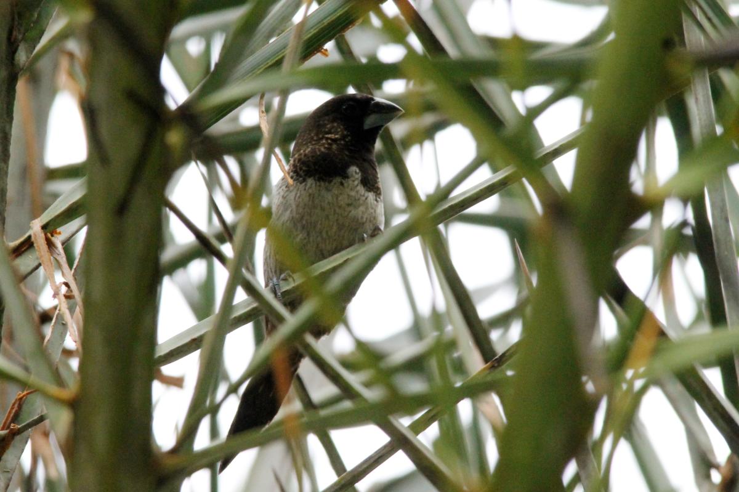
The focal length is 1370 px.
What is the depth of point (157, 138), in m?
0.179
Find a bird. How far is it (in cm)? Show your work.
Pixel: (319, 223)
Endpoints: (225, 468), (358, 93)
Apparent span = √((358 − 225)² + (468 − 93)²) = 398 px
Real span ≈ 10.7 cm
Depth = focal length × real span ÷ apparent span = 1370 × 10.7 ÷ 398 = 36.8 cm
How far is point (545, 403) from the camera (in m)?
0.161
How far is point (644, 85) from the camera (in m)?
0.160
